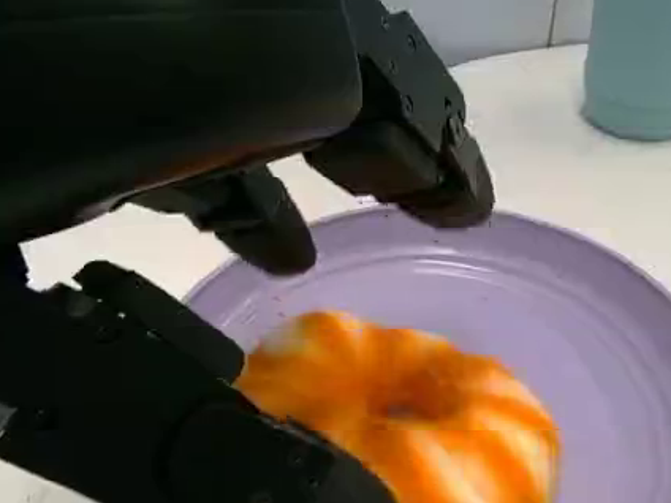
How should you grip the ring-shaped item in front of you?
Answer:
Gently, around its sides
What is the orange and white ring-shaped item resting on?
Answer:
It is resting on a purple plate.
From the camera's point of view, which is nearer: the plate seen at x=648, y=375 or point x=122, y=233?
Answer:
plate seen at x=648, y=375
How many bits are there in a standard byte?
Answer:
Eight
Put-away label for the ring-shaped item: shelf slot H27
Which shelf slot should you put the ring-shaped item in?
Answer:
Slot H27
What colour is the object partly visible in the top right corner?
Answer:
Pale blue-green
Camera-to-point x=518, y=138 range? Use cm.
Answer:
35
